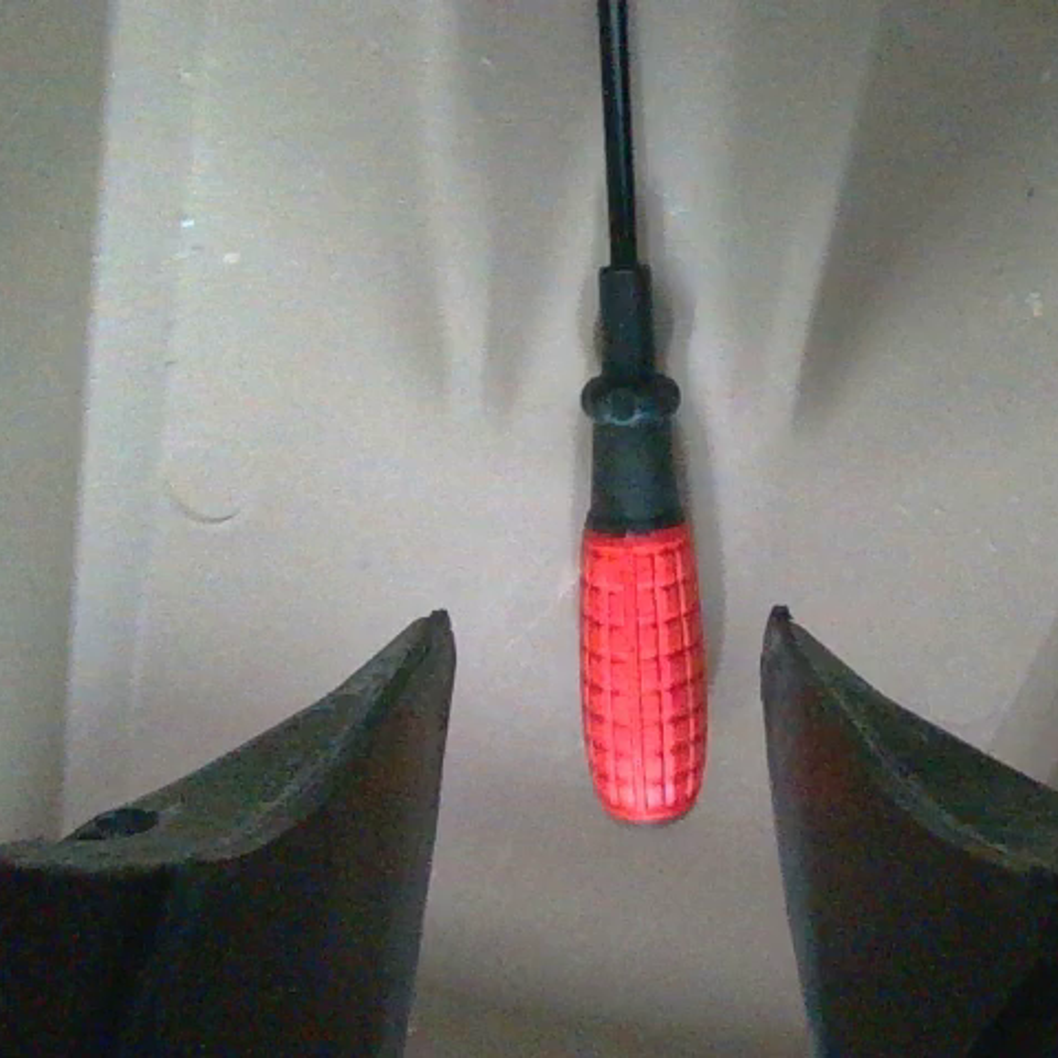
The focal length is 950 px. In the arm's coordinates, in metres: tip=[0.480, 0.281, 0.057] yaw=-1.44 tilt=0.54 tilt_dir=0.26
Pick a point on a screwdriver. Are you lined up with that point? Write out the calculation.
Screwdriver: pixel (640, 594)
Where the gripper would land: (614, 602)
Error right in the picture ≈ 0.004 m
Error up in the picture ≈ 0.001 m
Picture right, in the arm's axes = (cos(yaw), sin(yaw)) = (cos(-1.44), sin(-1.44)) = (0.130, -0.991)
Picture up, in the arm's axes = (-sin(yaw), cos(yaw)) = (0.991, 0.130)
Move = error right · picture right + error up · picture up = 0.004 · (0.130, -0.991) + 0.001 · (0.991, 0.130) = (0.002, -0.004) m
Target = tip + move = (0.480, 0.281) + (0.002, -0.004) = (0.482, 0.277) m
Distance to move = √(0.002² + (-0.004)²) = 0.004 m
Lined up (within 0.02 m)? 0.004 < 0.02, so yes
